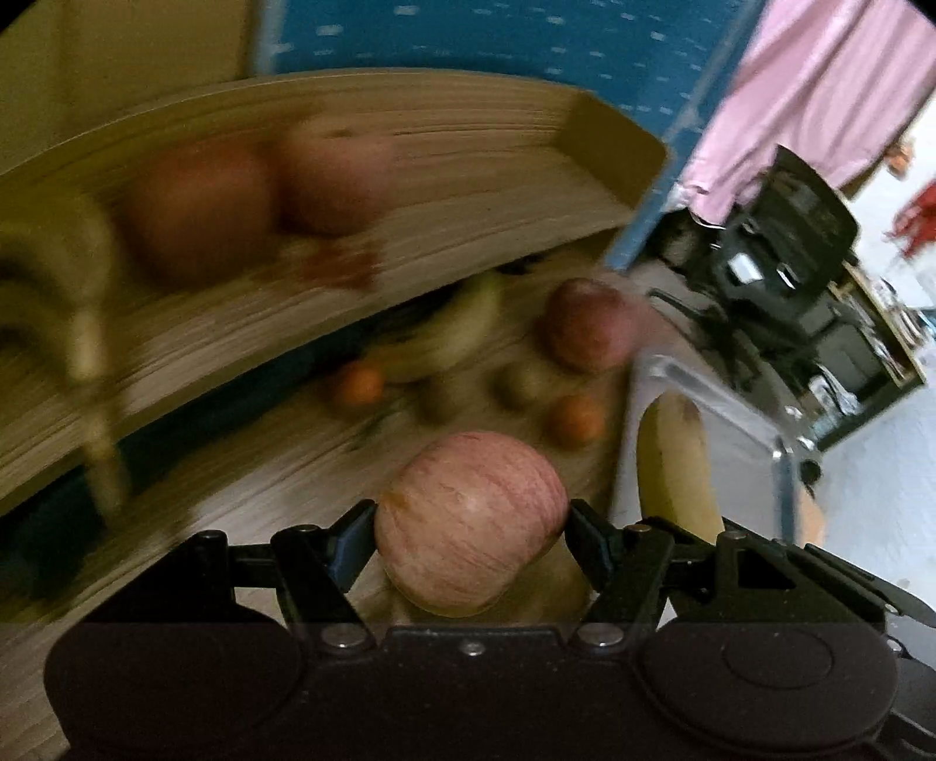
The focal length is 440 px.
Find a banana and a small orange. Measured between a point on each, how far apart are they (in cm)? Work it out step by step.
Banana: at (463, 323), depth ≈ 25.5 cm
Small orange: at (577, 418), depth ≈ 25.1 cm
Gap across the image ≈ 8.7 cm
Depth gap = 25.5 − 25.1 = 0.4 cm
Total distance = √(gap across the image² + depth gap²) = √(8.7² + 0.4²) = 8.7 cm
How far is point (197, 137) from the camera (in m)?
0.144
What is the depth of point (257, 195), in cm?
14.6
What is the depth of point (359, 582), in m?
0.188
